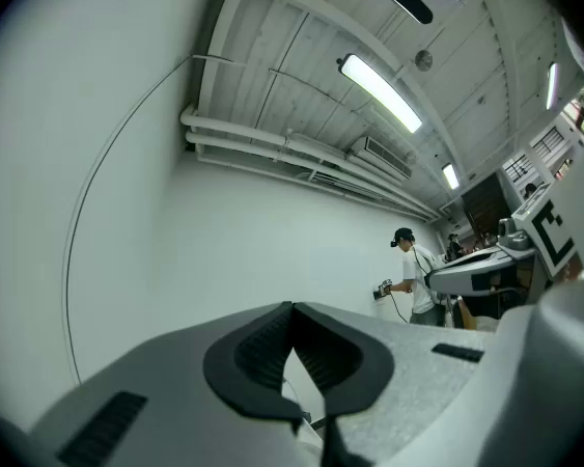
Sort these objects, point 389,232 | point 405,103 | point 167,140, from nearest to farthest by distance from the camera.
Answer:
point 167,140 < point 405,103 < point 389,232

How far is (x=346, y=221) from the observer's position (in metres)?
2.21

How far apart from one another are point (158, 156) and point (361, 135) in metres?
2.34

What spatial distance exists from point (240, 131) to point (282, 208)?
0.90 metres

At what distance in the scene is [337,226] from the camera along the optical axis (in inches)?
80.76

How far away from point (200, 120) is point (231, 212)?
2.808ft

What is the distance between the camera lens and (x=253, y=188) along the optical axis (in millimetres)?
1677

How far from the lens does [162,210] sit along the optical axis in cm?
109.0

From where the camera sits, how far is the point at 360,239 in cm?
217.8

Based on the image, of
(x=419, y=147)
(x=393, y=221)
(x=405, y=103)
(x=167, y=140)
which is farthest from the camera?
(x=393, y=221)

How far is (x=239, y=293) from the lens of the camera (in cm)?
112.0

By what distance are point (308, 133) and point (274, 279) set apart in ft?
5.82

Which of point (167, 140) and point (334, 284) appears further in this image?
point (334, 284)

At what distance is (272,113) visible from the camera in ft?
4.83

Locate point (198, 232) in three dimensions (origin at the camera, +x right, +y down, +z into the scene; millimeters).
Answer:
(-762, 0, 1174)

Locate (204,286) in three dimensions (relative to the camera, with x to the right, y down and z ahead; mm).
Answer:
(-626, 390, 1022)

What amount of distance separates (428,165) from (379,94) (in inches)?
75.11

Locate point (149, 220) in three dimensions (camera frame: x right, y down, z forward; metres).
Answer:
(-0.987, -0.081, 0.870)

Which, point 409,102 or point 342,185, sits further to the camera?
point 342,185

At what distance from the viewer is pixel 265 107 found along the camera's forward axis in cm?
139.3

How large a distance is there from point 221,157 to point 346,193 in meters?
1.92

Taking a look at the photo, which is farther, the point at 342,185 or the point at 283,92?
the point at 342,185

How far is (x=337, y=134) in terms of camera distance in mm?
1841
